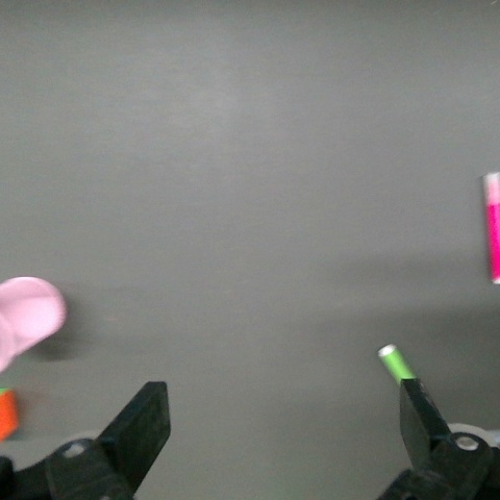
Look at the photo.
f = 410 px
### Because of the pink cup, which side of the frame is the risky lane, right or left?
left

### If you faced the camera, which of your ears, left or right, would be nearer to the pink cup?
right

